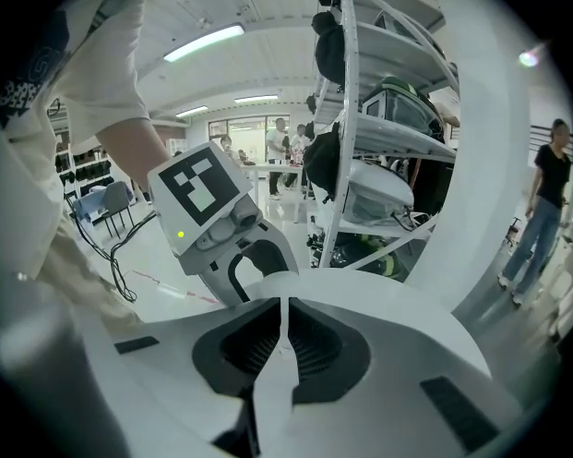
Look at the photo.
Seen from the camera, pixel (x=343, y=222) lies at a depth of 23.0 in.
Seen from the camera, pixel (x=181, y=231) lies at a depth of 3.4 in.
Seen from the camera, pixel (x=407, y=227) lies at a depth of 21.4 in.
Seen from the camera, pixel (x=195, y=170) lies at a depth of 3.8 in.
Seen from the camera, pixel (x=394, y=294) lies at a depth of 7.7 in.
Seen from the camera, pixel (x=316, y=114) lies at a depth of 53.0 in.
